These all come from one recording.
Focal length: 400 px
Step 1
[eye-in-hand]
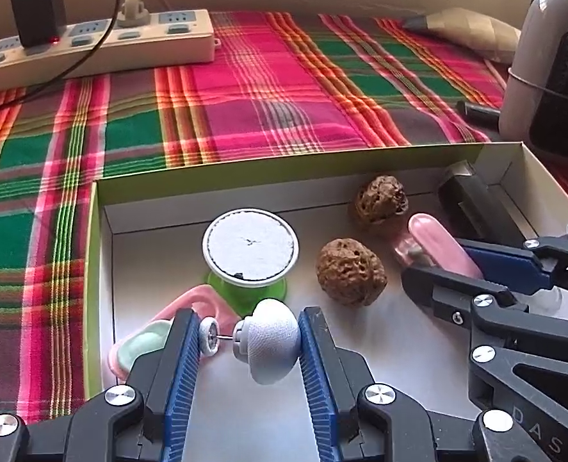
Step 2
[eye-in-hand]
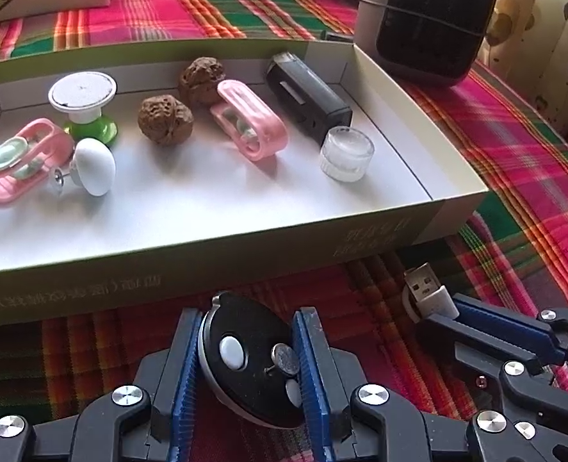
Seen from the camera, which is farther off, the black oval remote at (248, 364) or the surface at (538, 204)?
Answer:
the surface at (538, 204)
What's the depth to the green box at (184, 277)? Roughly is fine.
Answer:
~13 cm
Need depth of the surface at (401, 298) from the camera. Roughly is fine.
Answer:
~17 cm
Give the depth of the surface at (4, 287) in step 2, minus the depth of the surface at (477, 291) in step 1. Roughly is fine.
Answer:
-3 cm
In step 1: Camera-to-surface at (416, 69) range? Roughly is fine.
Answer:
~35 cm
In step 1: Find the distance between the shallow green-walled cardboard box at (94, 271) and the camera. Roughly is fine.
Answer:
~13 cm
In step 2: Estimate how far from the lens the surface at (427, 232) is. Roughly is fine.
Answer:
~18 cm
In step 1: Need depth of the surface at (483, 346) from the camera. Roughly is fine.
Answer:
~11 cm
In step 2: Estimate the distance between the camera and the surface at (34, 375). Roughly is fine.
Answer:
~11 cm
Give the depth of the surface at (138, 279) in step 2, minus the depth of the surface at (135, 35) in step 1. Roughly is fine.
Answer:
-15 cm
